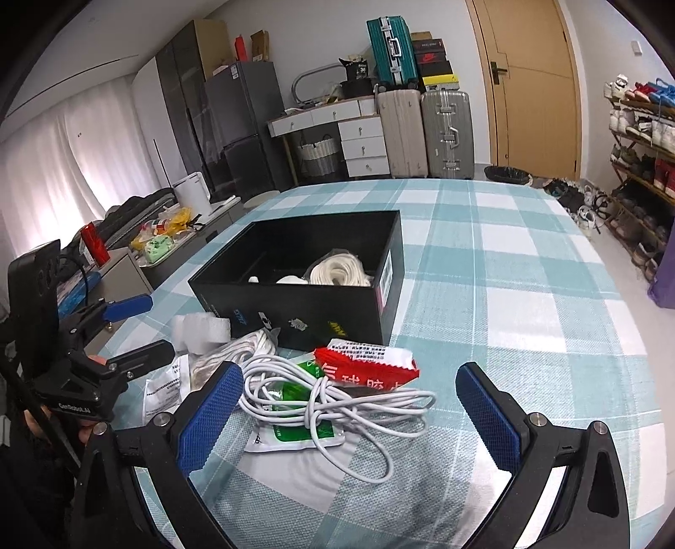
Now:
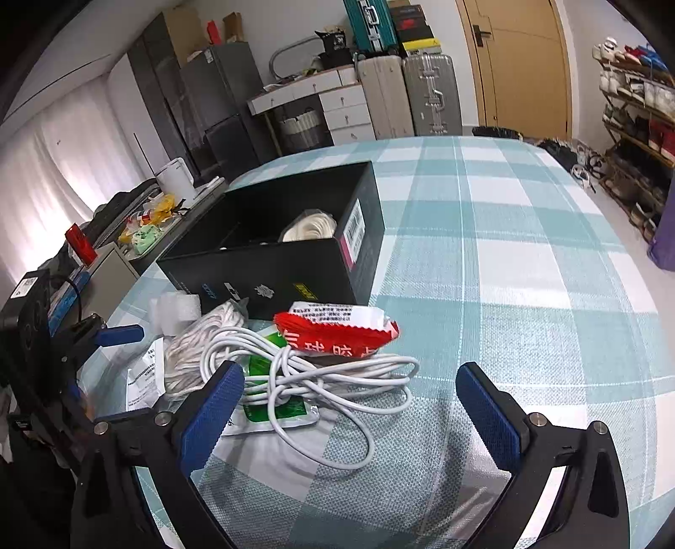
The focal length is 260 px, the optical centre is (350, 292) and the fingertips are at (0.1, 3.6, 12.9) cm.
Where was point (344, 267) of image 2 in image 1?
[377, 312]
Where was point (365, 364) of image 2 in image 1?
[392, 396]
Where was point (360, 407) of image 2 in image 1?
[386, 430]
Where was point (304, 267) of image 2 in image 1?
[339, 308]
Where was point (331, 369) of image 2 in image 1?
[365, 399]
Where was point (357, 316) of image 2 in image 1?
[389, 356]
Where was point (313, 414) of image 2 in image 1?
[339, 437]
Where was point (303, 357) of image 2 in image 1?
[339, 387]
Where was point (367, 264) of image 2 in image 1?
[390, 307]
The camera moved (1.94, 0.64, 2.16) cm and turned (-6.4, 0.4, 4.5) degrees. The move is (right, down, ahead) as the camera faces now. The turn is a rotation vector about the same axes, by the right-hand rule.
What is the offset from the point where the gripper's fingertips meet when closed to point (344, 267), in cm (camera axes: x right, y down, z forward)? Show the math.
Same point in image 1: (377, 312)
Lens distortion: small
Corrected for the turn = (377, 312) rotated by (6.4, -0.4, -4.5) degrees = (375, 281)
Parallax in x = 375 − 344 = 31 px
Pixels from centre = 375 − 350 = 25 px
Depth = (focal length × move right − pixels from centre × move ahead) / parallax = (260 × 1.94 − 25 × 2.16) / 31 = (504.4 − 54) / 31 = 450.4 / 31 = 14.5 cm
Right of the camera = (x − centre x) × depth / focal length = (344 − 350) × 14.5 / 260 = -0.3 cm
Down from the camera = (y − centre y) × depth / focal length = (267 − 292) × 14.5 / 260 = -1.4 cm
Offset = (right, down, depth) − fingertips = (-0.3, -1.4, 14.5) − (0.1, 3.6, 12.9) = (-0.4, -5.0, 1.6) cm
Between the fingers? no
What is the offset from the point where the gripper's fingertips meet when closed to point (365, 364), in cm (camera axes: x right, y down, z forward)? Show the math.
Same point in image 1: (392, 396)
Lens distortion: too large to triangulate
Estimated depth ≈ 11.6 cm
Right of the camera = (x − centre x) × depth / focal length = (365 − 350) × 11.6 / 260 = 0.7 cm
Down from the camera = (y − centre y) × depth / focal length = (364 − 292) × 11.6 / 260 = 3.2 cm
Offset = (right, down, depth) − fingertips = (0.7, 3.2, 11.6) − (0.1, 3.6, 12.9) = (0.6, -0.4, -1.3) cm
Between the fingers? yes
